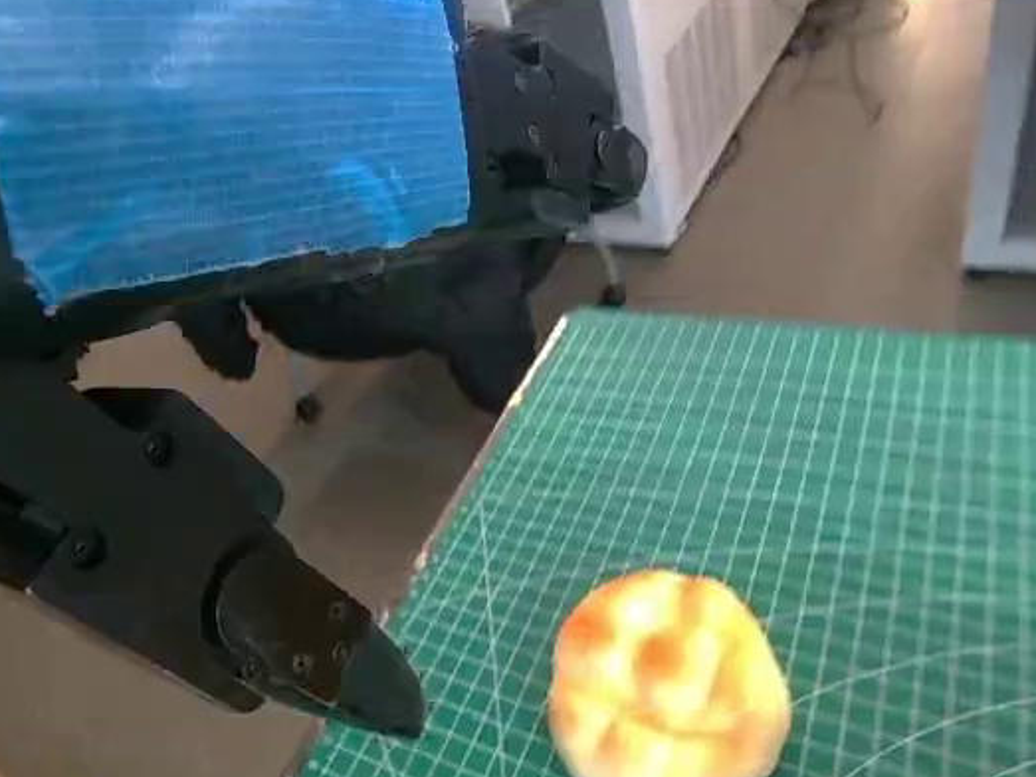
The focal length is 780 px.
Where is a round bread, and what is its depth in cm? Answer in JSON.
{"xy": [666, 696], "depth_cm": 23.2}
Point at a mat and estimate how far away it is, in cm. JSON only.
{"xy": [825, 468], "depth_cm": 33.3}
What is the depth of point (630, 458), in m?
0.37
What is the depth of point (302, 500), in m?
1.48
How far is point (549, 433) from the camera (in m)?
0.40
